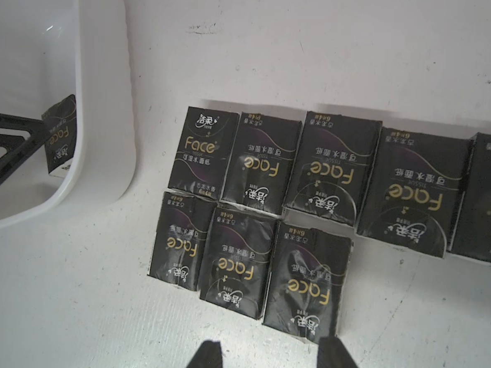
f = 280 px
[request] Which image direction, right or left, takes a centred tool away from the pocket tissues?
[reply] Left.
[request] Suppose I mirror this picture across its vertical axis. Would the pocket tissues then appear on the right or left?
[reply] Left.
